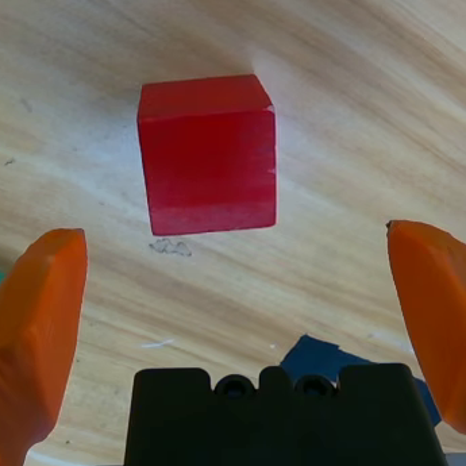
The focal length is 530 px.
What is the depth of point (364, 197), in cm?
21.4
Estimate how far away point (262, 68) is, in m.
0.19
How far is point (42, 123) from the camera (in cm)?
19.2
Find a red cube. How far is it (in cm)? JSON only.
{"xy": [208, 156], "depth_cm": 15.8}
